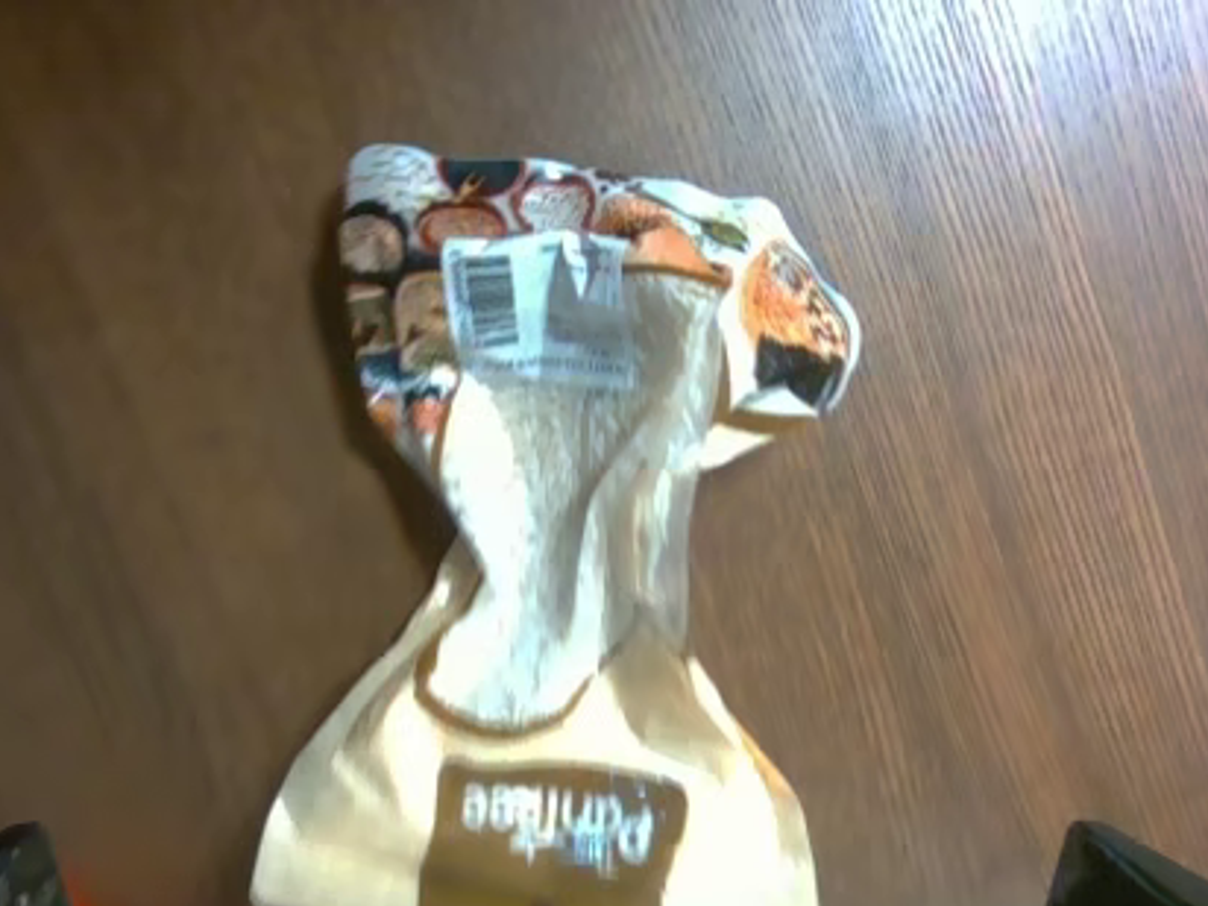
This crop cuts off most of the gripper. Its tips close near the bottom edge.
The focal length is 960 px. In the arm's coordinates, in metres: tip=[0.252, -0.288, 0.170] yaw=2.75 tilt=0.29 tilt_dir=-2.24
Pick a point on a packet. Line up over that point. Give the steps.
Packet: at (535, 804)
Where the gripper would land: (517, 565)
Offset right in the image ~ 0.004 m
Offset up in the image ~ -0.063 m
Image right, in the arm's axes = (cos(yaw), sin(yaw)) = (cos(2.75), sin(2.75)) = (-0.924, 0.382)
Image up, in the arm's axes = (-sin(yaw), cos(yaw)) = (-0.382, -0.924)
Move = offset right * image right + offset up * image up = 0.004 * (-0.924, 0.382) + (-0.063) * (-0.382, -0.924) = (0.020, 0.060) m
New position = tip + move = (0.252, -0.288) + (0.020, 0.060) = (0.272, -0.228) m
Length of the move = sqrt(0.020**2 + 0.060**2) = 0.063 m
Lined up before the move (within 0.02 m)? 0.063 >= 0.02, so no
